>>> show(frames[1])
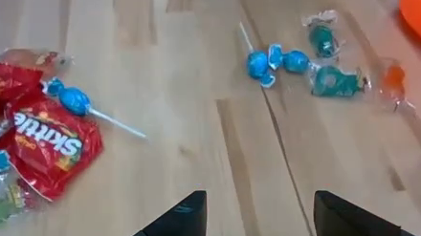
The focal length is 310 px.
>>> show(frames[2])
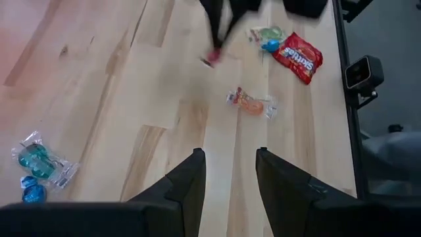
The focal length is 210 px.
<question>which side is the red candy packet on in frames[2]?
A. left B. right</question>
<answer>B</answer>
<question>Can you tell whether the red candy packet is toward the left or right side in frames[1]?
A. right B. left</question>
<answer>B</answer>
